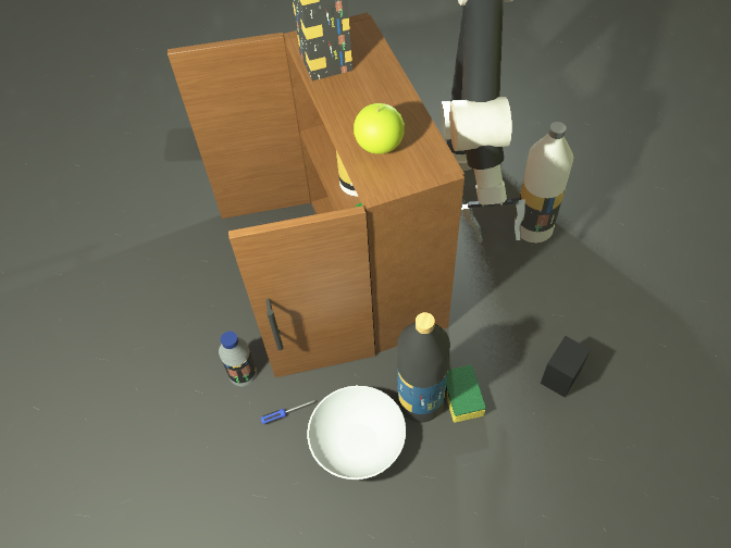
Query: Which is the more distant of the point at (361,256) and the bowl located at (356,432)?
Result: The bowl located at (356,432) lies farther out.
Query: camera to the point at (203,182) distance pls
Result: Roughly 1.75 metres from the viewpoint.
Query: I'd like to know the distance between the bowl located at (356,432) and the screwdriver located at (280,414).
Result: Roughly 0.15 metres.
Query: Where along the depth axis is the bottle located at (237,359), counting from the camera?
Result: Roughly 1.38 metres.
Query: What's the distance to the screwdriver located at (280,414) from the camera position?
Result: Approximately 1.41 metres.
Query: From this vantage point, how far off is the point at (374,406)?
Result: 1.40 metres, roughly.
Query: Give me the depth of the point at (19,519).
Result: Looks like 1.34 metres.
